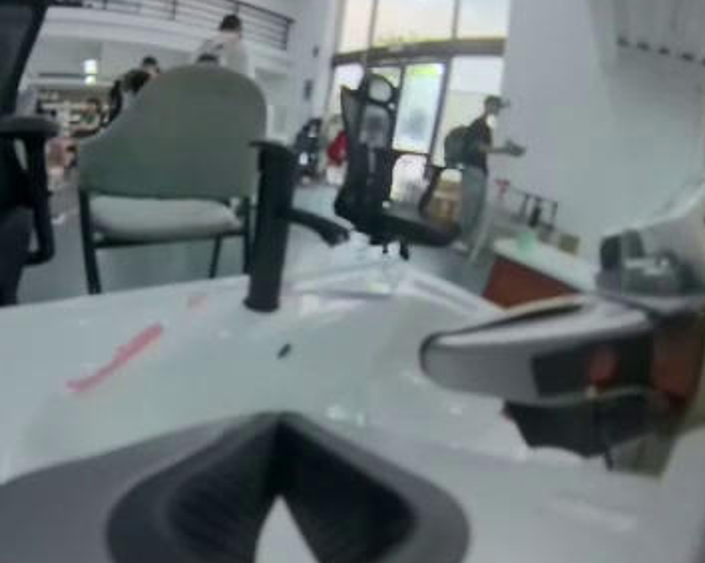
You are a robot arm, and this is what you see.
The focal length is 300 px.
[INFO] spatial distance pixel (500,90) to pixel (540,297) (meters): 3.441
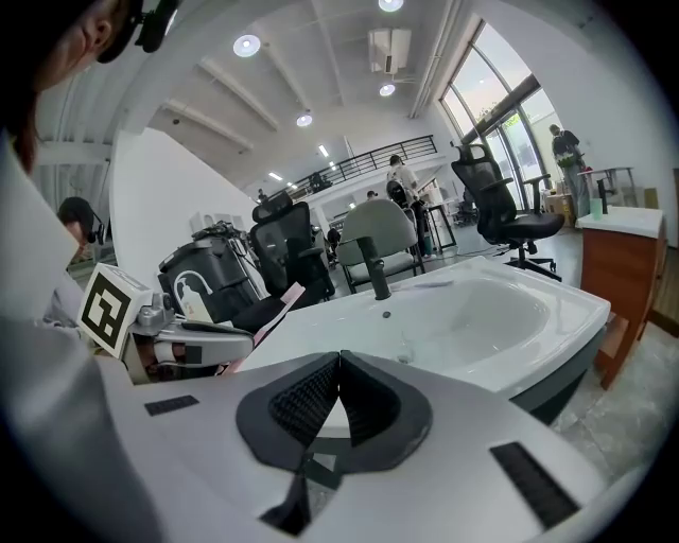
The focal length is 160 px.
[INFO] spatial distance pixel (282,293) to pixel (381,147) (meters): 6.105
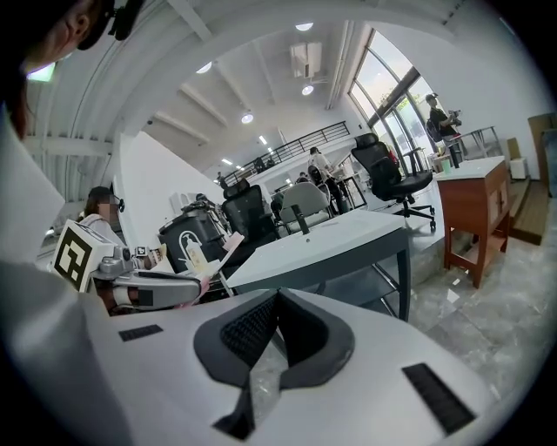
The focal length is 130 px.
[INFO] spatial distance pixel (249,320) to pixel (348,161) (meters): 6.555
